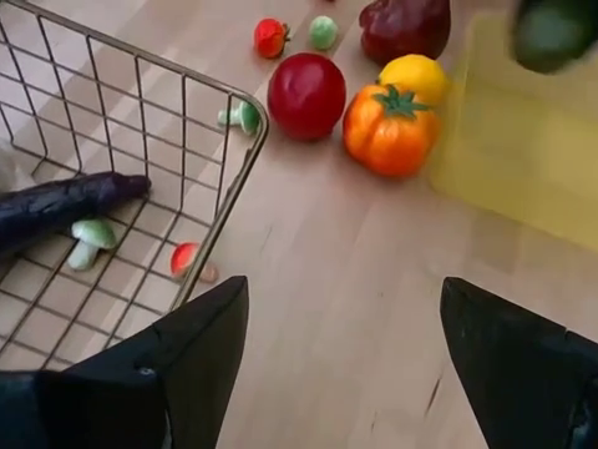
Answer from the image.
How much is the distance from the yellow lemon at (415, 76) to the dark red pepper at (405, 25) (millimetres)?
Answer:
55 mm
Find the real distance, not the image one, between the purple eggplant at (18, 225) and the spot at pixel (277, 50). Report lengths in millimetres.
Answer:
267 mm
Give an estimate of the distance between the spot at pixel (336, 200) and the small mushroom at (92, 237). Report lengths in millimetres.
Answer:
192 mm
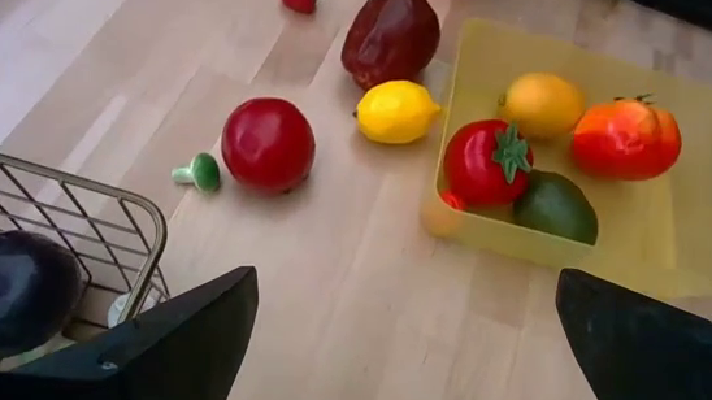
How much is the distance from the strawberry at (486, 164) to the dark eggplant at (9, 290) (millimetres)?
Answer:
298 mm
Find the real distance, not the image one, between the spot at pixel (634, 298) and the spot at pixel (708, 327). Report lengths in millimetres.
Answer:
14 mm
Give an estimate of the distance between the spot at pixel (508, 307) and the avocado at (555, 205). Report lengths in millimetres.
Answer:
87 mm
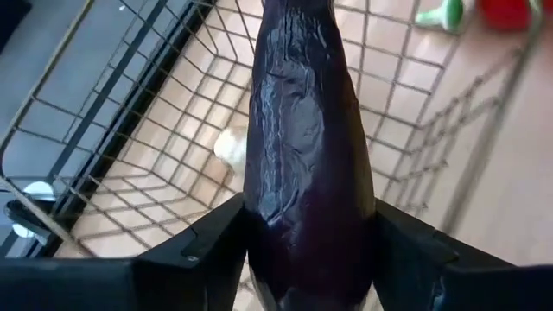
How much is the distance from the spot at pixel (187, 251) to the spot at pixel (26, 53) (millimetres)?
Answer:
2520 mm
Find the real distance, not the image one, between the spot at pixel (388, 288) and the spot at pixel (299, 163). Report lengths in millimetres.
Answer:
47 mm
Give an estimate of the distance between the spot at pixel (419, 272) and the spot at pixel (508, 195). Report lengths in millimetres.
Answer:
202 mm
